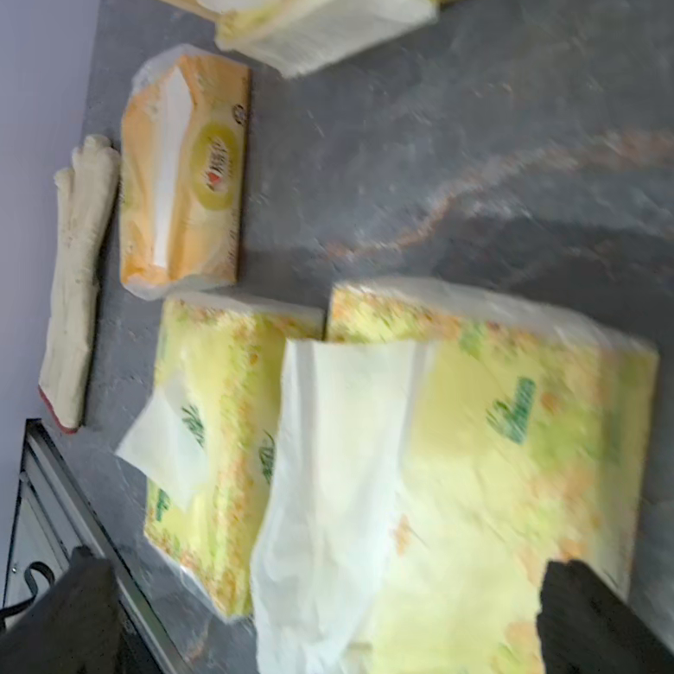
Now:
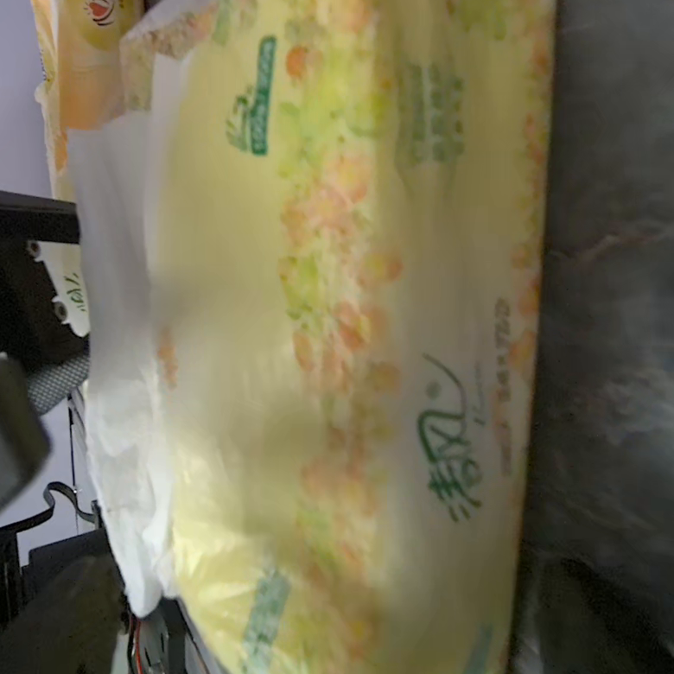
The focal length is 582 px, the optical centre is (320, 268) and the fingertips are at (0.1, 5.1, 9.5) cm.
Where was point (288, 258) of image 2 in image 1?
[526, 502]
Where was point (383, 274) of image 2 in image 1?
[591, 526]
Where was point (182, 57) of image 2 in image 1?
[426, 341]
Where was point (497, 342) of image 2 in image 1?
[620, 555]
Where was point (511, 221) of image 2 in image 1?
[626, 482]
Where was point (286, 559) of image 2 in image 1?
out of view
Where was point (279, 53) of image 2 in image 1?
[536, 392]
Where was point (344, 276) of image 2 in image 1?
[569, 525]
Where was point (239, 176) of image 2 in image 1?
[495, 446]
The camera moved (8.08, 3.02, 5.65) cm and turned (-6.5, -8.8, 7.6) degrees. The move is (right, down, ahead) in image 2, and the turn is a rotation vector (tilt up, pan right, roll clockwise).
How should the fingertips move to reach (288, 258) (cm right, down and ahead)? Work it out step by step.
Same point in image 1: (526, 502)
Lens distortion: small
With the camera's turn undone = (526, 502) rotated by (6.5, 8.8, -7.6) degrees = (650, 406)
Disparity in x = 650 - 288 = 362 px
Pixels from centre = 650 - 320 = 330 px
Depth = (focal length * move right - pixels from centre * move ahead) / disparity = (582 * 8.08 - 330 * 5.65) / 362 = (4702.56 - 1864.5) / 362 = 2838.06 / 362 = 7.8 cm
Right of the camera = (x - centre x) * depth / focal length = (288 - 320) * 7.8 / 582 = -0.4 cm
Down from the camera = (y - centre y) * depth / focal length = (258 - 268) * 7.8 / 582 = -0.1 cm
From the fingertips = (right, down, depth) - fingertips = (-0.4, -0.1, 7.8) - (0.1, 5.1, 9.5) = (-0.5, -5.2, -1.7) cm
Would the fingertips close on that exact spot? no
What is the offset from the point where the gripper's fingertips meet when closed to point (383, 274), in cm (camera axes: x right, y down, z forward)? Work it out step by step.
Same point in image 1: (591, 526)
Lens distortion: small
With the camera's turn undone = (591, 526) rotated by (6.5, 8.8, -7.6) degrees = (725, 425)
Disparity in x = 725 - 383 = 342 px
Pixels from centre = 725 - 320 = 405 px
Depth = (focal length * move right - pixels from centre * move ahead) / disparity = (582 * 8.08 - 405 * 5.65) / 342 = (4702.56 - 2288.25) / 342 = 2414.31 / 342 = 7.1 cm
Right of the camera = (x - centre x) * depth / focal length = (383 - 320) * 7.1 / 582 = 0.8 cm
Down from the camera = (y - centre y) * depth / focal length = (274 - 268) * 7.1 / 582 = 0.1 cm
From the fingertips = (right, down, depth) - fingertips = (0.8, 0.1, 7.1) - (0.1, 5.1, 9.5) = (0.7, -5.0, -2.4) cm
Would the fingertips close on that exact spot? no
